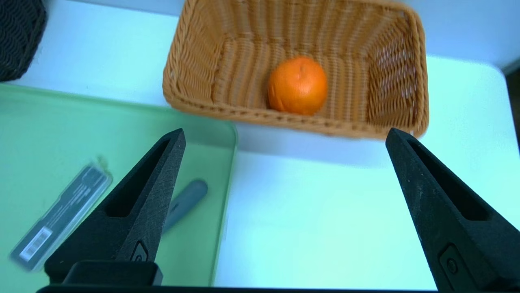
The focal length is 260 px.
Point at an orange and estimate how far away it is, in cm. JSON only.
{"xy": [297, 85], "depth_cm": 30.1}
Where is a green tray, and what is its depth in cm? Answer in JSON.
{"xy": [48, 122], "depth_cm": 35.1}
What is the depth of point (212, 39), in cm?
37.4
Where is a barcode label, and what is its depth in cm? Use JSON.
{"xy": [35, 243], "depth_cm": 29.0}
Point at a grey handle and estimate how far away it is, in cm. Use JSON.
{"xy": [187, 200], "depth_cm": 31.0}
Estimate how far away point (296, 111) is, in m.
0.315
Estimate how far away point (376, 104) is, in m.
0.364
